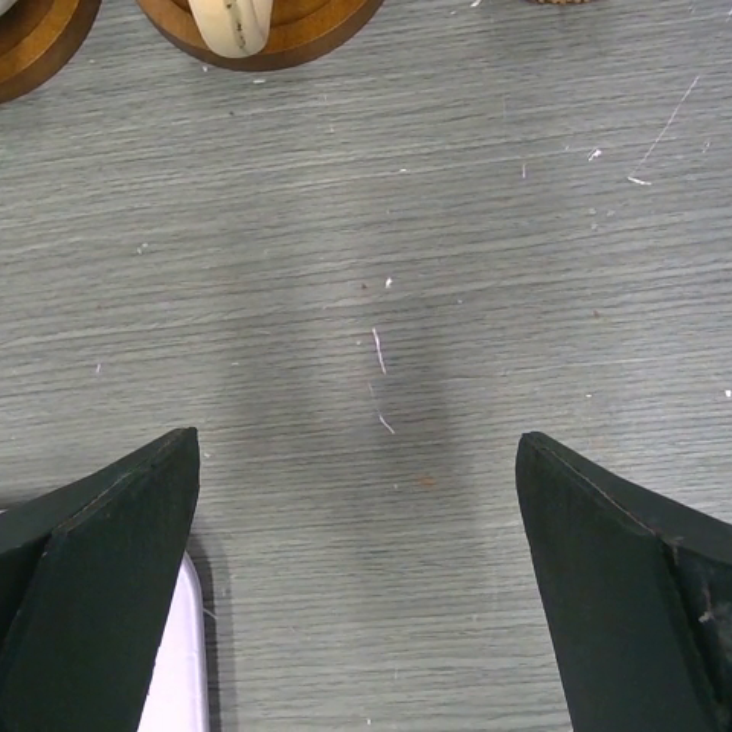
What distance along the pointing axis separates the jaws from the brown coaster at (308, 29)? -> approx. 15 cm
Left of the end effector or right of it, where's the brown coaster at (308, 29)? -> left
